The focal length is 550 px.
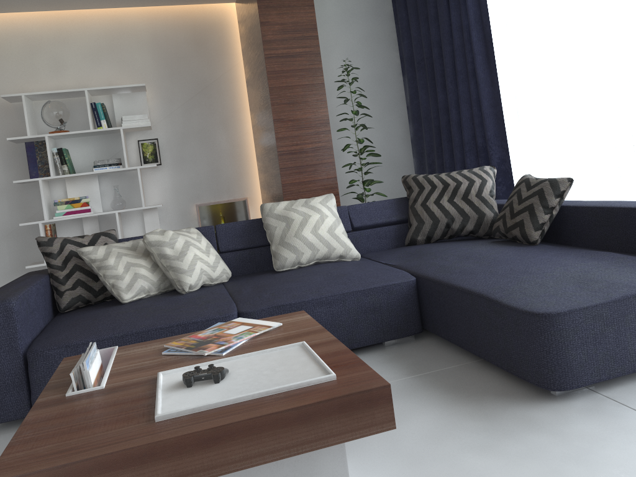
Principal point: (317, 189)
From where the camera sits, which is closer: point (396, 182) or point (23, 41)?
point (23, 41)

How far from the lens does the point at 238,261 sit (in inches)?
125

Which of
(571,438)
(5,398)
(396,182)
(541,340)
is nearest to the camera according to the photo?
(571,438)

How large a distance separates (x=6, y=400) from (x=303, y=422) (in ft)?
5.03

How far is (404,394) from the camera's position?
6.43 feet

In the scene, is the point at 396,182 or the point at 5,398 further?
the point at 396,182

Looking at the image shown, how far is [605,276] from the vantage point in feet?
6.58

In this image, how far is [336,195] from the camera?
4.38m

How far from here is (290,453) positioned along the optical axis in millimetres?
1140

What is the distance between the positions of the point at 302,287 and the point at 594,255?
1.27m

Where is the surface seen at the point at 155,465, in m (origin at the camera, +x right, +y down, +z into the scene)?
(-0.32, 0.54, 1.07)

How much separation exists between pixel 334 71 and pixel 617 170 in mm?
2971

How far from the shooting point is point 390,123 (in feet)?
18.5

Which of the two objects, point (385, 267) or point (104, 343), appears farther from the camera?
point (385, 267)

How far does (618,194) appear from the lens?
322 centimetres

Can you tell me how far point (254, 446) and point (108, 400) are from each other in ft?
1.42

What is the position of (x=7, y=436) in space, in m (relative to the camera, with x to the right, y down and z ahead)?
(-1.16, 0.92, 2.05)

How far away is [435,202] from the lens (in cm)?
333

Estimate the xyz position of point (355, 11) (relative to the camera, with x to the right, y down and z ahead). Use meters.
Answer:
(0.38, -1.80, 5.55)

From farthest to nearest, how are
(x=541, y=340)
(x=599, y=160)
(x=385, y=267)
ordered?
(x=599, y=160)
(x=385, y=267)
(x=541, y=340)

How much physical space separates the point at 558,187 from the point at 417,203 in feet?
2.88

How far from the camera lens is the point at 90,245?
2.87 meters

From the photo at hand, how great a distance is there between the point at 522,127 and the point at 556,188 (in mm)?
1341
